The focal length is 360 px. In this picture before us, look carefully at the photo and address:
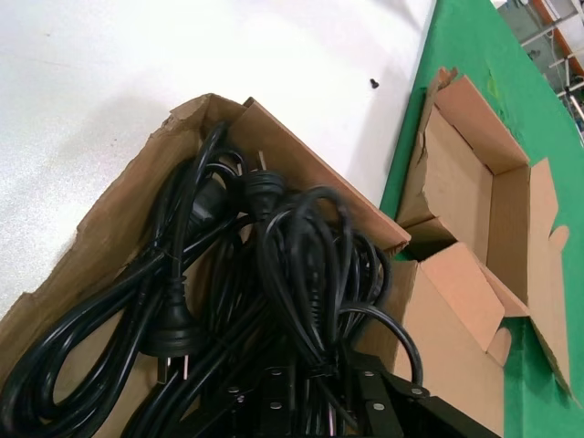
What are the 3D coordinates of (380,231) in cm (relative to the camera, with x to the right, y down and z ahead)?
(7.2, 0.8, 29.7)

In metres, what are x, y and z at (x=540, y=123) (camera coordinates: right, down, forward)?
(0.525, -0.208, 0.752)

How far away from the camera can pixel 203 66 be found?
0.949ft

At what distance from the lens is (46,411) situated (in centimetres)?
15.7

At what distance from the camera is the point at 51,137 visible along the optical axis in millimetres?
208

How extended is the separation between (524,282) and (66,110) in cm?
47.6

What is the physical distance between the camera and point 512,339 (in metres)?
0.436

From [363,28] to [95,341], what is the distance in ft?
1.490

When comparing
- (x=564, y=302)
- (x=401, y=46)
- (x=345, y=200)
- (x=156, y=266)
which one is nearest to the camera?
(x=156, y=266)

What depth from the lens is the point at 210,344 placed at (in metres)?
0.209

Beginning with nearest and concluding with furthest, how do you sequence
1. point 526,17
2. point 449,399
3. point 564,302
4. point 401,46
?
point 449,399 < point 401,46 < point 564,302 < point 526,17

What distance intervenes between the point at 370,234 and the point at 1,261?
0.246 metres

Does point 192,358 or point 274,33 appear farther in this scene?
point 274,33

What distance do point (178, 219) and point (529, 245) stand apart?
0.431 metres

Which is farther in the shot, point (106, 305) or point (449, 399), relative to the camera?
point (449, 399)

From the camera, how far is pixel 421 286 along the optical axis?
1.024 ft

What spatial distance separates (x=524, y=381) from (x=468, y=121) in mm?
341

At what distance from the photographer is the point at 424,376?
30.3 centimetres

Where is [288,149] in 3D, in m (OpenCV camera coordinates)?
(-0.004, -0.051, 0.253)

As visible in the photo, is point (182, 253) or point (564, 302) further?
point (564, 302)

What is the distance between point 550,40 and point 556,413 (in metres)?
5.205

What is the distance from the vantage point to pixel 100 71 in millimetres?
237

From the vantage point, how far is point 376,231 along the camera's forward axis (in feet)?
0.978
